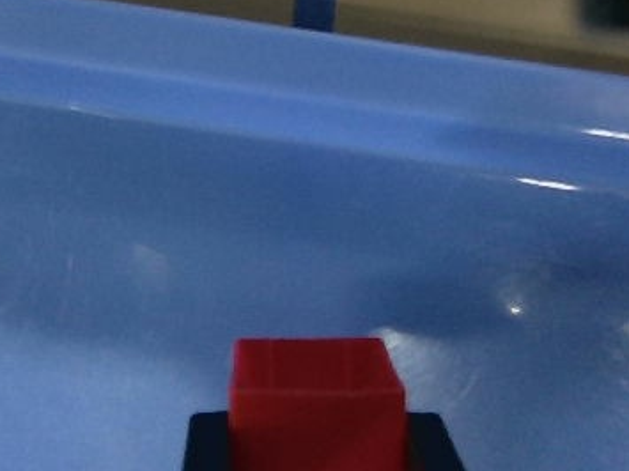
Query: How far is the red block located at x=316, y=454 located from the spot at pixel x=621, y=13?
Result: Approximately 127 mm
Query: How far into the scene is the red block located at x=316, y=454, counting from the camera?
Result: Approximately 152 mm
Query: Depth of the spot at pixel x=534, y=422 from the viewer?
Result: Approximately 215 mm
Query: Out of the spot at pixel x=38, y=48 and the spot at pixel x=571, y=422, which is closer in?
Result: The spot at pixel x=38, y=48
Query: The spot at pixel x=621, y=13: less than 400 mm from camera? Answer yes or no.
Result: Yes
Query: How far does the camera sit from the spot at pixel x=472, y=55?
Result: Approximately 186 mm
